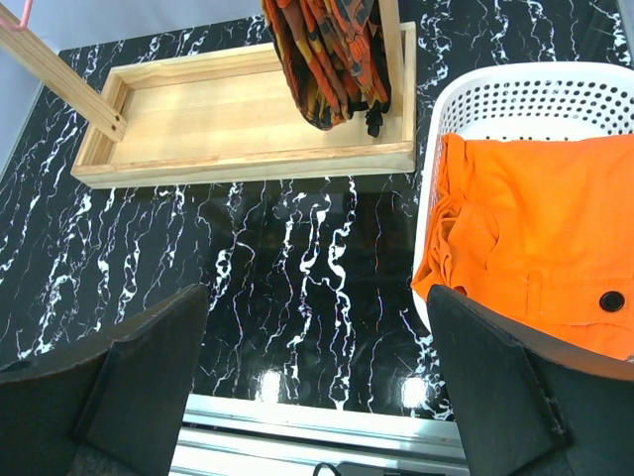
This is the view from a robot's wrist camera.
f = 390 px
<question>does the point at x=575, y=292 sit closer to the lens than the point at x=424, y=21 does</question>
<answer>yes</answer>
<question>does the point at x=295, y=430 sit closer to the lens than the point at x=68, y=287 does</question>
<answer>yes</answer>
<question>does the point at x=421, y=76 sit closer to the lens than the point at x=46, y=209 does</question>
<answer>yes</answer>
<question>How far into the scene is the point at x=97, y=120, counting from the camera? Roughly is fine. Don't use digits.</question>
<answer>sixty-seven centimetres</answer>
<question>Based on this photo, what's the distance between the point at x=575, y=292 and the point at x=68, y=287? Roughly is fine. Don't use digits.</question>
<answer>seventy-one centimetres</answer>
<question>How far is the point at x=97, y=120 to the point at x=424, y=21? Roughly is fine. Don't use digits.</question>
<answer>fifty-nine centimetres</answer>
